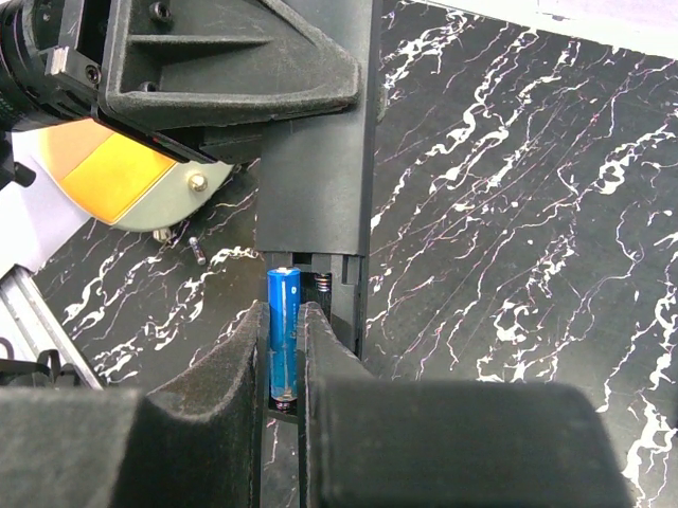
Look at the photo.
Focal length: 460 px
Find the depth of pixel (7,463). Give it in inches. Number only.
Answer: 1.1
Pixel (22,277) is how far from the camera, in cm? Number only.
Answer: 65.6
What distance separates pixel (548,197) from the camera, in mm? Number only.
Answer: 499
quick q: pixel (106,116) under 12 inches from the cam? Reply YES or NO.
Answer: YES
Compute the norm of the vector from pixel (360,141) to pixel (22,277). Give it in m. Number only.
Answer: 0.712
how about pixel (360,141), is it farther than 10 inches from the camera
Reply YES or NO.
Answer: NO
